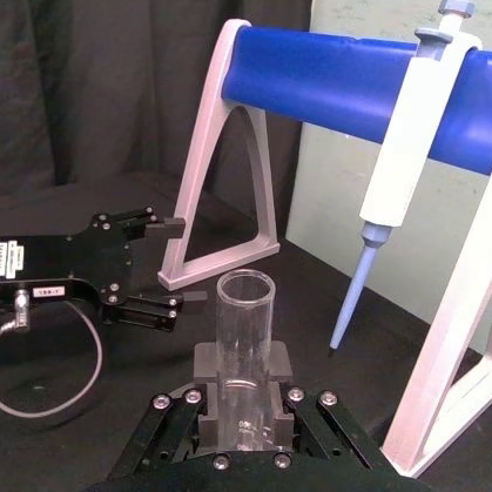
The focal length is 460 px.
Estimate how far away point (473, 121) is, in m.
0.275
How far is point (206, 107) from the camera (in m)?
0.462
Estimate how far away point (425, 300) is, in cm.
83.2
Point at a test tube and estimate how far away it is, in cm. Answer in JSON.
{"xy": [246, 289], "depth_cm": 14.1}
